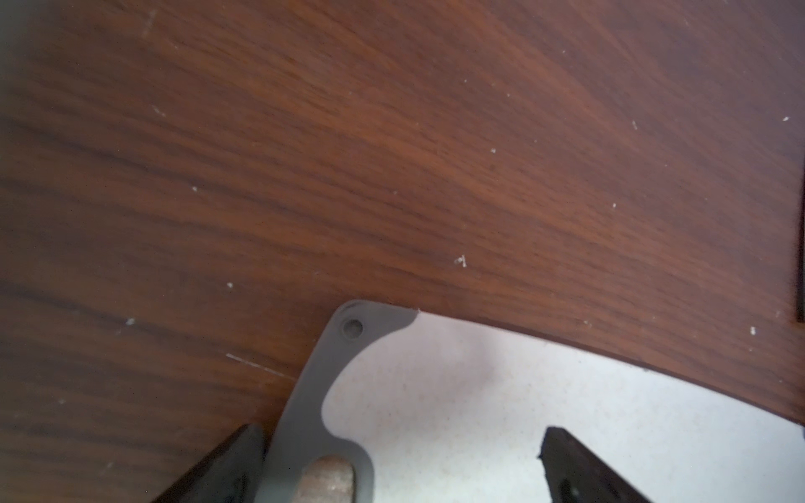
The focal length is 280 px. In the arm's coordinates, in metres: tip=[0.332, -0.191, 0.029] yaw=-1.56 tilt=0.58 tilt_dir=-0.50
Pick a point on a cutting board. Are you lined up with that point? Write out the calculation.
Cutting board: pixel (432, 397)
Spot straight below the gripper: (394, 414)
Gap right in the picture ≈ 0.015 m
Gap up in the picture ≈ 0.005 m
Picture right, in the arm's axes = (cos(yaw), sin(yaw)) = (cos(-1.56), sin(-1.56)) = (0.011, -1.000)
Picture up, in the arm's axes = (-sin(yaw), cos(yaw)) = (1.000, 0.011)
Move = gap right × picture right + gap up × picture up = 0.015 × (0.011, -1.000) + 0.005 × (1.000, 0.011) = (0.005, -0.015) m
Goal = tip + move = (0.332, -0.191) + (0.005, -0.015) = (0.337, -0.206) m
Length of the move = √(0.005² + (-0.015)²) = 0.016 m
Lined up (within 0.02 m)? 0.016 < 0.02, so yes
